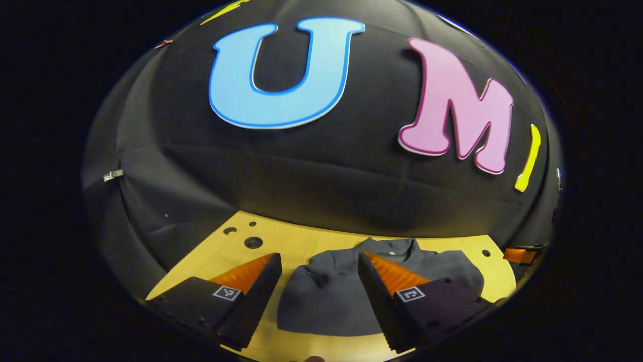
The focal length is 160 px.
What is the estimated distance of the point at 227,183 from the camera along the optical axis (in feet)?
1.386

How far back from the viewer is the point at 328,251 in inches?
15.74

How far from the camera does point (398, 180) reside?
31.4 centimetres

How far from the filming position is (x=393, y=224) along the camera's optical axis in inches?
16.11

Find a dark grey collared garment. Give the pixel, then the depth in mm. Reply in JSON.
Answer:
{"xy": [331, 296], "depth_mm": 253}

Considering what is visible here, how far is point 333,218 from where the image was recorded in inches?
17.15

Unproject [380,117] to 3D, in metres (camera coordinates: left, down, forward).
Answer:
(-0.103, -0.136, 0.245)

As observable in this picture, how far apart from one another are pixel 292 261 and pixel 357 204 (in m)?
0.228

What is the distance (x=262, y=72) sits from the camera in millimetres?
221

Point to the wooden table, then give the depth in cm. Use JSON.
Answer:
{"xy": [296, 244], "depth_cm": 41.6}

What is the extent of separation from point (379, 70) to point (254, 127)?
0.270 metres

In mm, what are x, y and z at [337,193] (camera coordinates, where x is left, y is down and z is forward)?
(-37, 20, 369)

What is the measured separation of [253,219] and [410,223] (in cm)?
48.7

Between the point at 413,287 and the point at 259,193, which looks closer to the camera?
the point at 413,287

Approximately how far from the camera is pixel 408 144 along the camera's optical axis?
0.257 m

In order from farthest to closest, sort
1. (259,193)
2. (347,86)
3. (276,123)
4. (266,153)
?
1. (259,193)
2. (266,153)
3. (276,123)
4. (347,86)

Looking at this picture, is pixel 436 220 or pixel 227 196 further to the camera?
pixel 227 196

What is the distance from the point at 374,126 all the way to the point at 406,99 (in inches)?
3.30

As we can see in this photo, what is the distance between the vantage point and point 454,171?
0.266m
